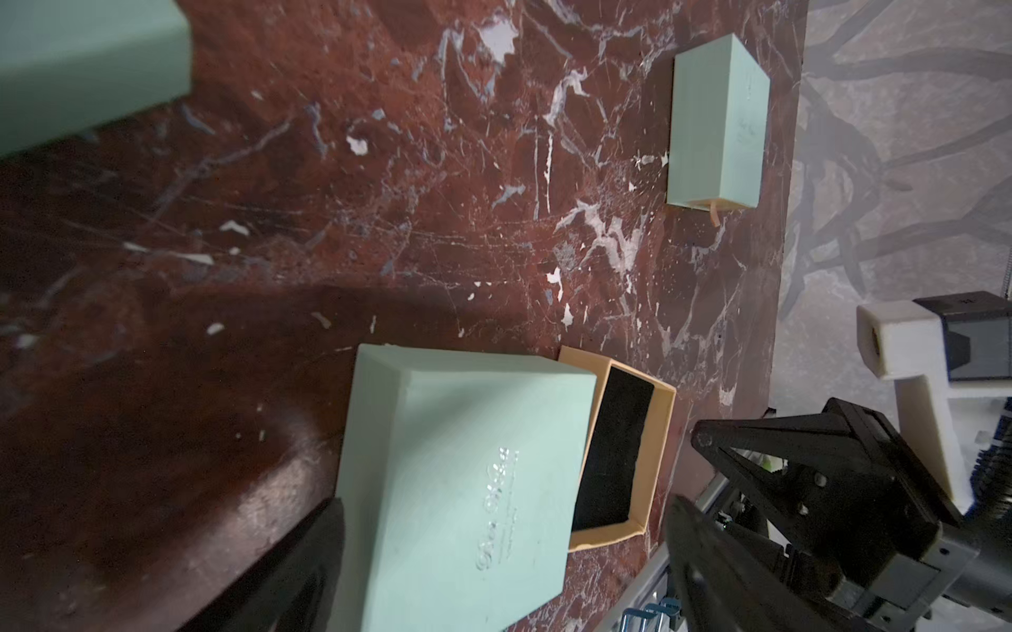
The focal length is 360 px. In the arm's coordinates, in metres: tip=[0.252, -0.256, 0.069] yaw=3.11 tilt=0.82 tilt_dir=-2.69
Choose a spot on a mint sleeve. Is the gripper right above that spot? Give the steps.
Mint sleeve: pixel (466, 482)
Where the gripper would land: (458, 482)
Offset right in the picture: about 0.002 m
Offset up in the picture: about -0.001 m
Picture right, in the arm's axes = (cos(yaw), sin(yaw)) = (cos(3.11), sin(3.11)) = (-1.000, 0.032)
Picture up, in the arm's axes = (-sin(yaw), cos(yaw)) = (-0.032, -1.000)
Move = offset right * picture right + offset up * picture up = 0.002 * (-1.000, 0.032) + (-0.001) * (-0.032, -1.000) = (-0.002, 0.001) m
Target = tip + move = (0.252, -0.256) + (-0.002, 0.001) = (0.250, -0.255) m
Length of the move = sqrt((-0.002)^2 + 0.001^2) = 0.002 m
Lined up (within 0.02 m)? 0.002 < 0.02, so yes
